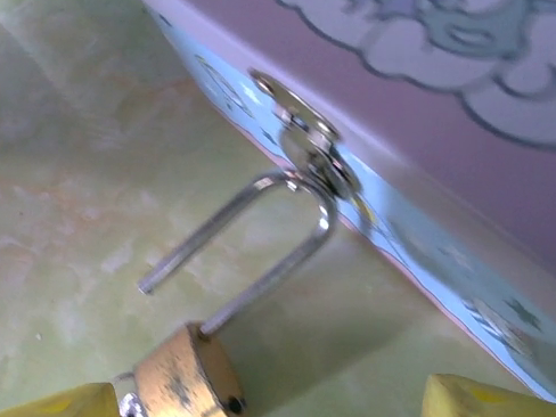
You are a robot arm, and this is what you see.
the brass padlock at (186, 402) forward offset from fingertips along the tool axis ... 0.7 inches.
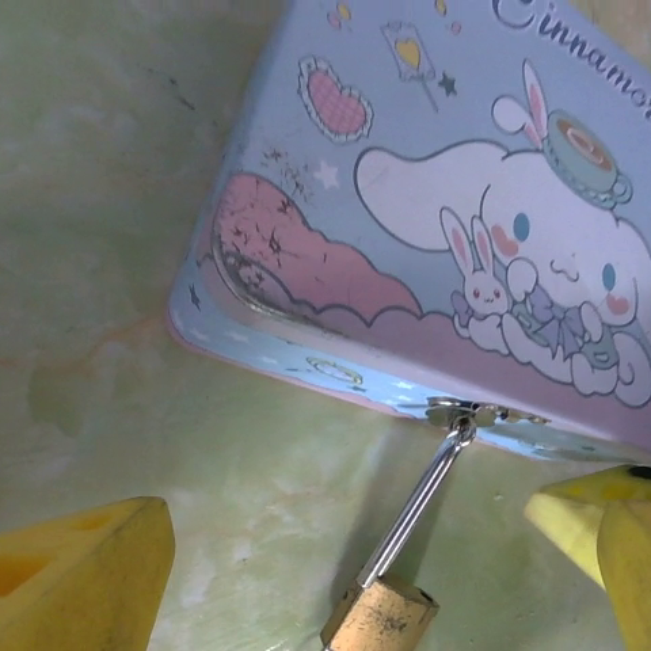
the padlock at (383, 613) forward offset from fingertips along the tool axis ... 1.2 inches.
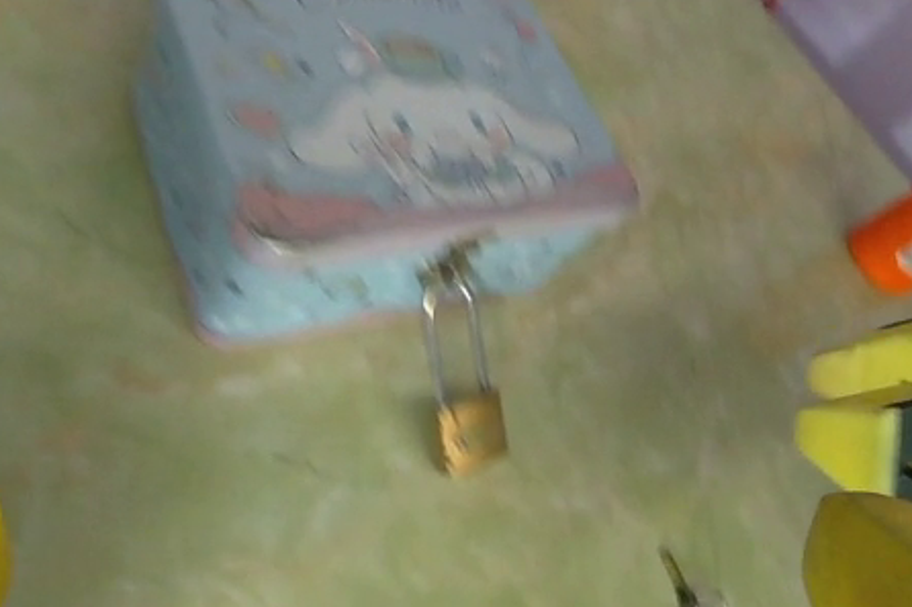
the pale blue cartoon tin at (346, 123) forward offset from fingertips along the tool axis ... 7.6 inches.
